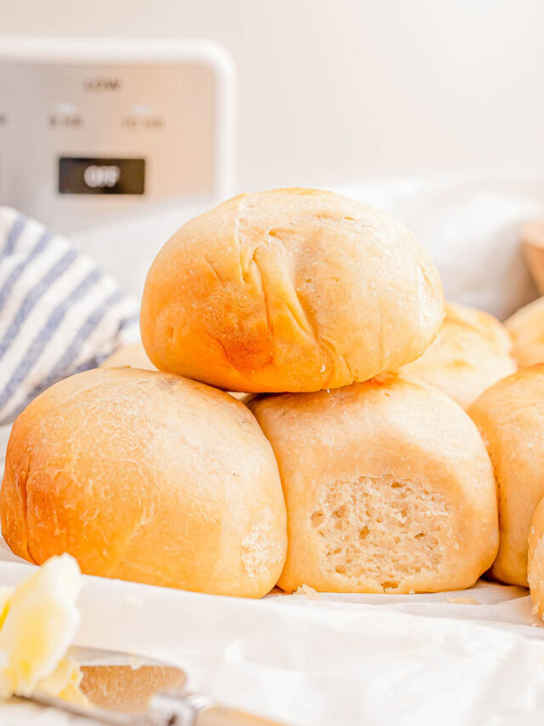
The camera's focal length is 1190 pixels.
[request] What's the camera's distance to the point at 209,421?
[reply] Around 28.3 cm.
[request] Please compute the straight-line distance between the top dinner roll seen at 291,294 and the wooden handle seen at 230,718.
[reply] approx 10.1 cm
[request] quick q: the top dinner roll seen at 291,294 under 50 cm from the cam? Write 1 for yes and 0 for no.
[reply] 1
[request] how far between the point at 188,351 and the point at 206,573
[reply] About 5.6 cm.
